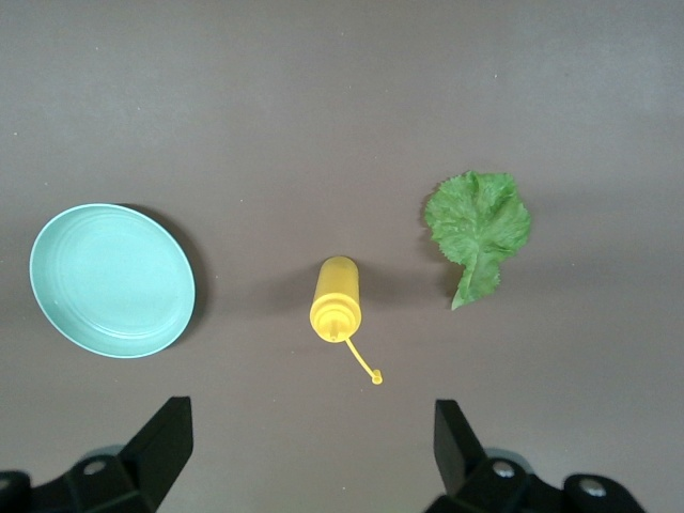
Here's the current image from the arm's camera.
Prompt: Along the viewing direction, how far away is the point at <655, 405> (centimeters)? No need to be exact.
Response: about 56 centimeters

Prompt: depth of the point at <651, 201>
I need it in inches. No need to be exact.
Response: about 19 inches

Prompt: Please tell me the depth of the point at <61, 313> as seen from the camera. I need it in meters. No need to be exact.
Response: about 0.52 meters

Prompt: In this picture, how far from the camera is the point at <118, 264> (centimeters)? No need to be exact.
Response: about 51 centimeters

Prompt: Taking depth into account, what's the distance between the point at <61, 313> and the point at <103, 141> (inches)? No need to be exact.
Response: about 9 inches

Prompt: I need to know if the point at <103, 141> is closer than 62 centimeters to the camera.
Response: yes

